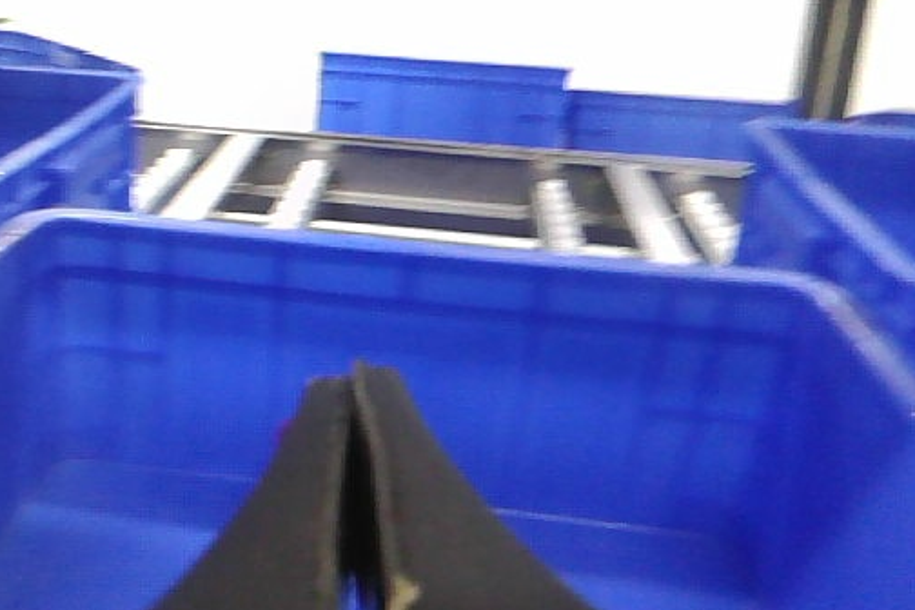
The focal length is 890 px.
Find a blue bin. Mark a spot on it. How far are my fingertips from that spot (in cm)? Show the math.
Where the fingertips would meet: at (353, 438), depth ≈ 11.7 cm
Blue bin: at (371, 93), depth ≈ 119.5 cm
Forward = object depth - fingertip depth = 119.5 - 11.7 = 107.8 cm
Right of the fingertips ≈ 3.0 cm
Down from the fingertips ≈ -17.1 cm
Distance = √(forward² + right² + down²) = √(107.8² + 3.0² + (-17.1)²) = 109.2 cm
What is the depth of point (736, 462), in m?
0.467
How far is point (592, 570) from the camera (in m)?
0.458
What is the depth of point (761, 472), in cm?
46.0
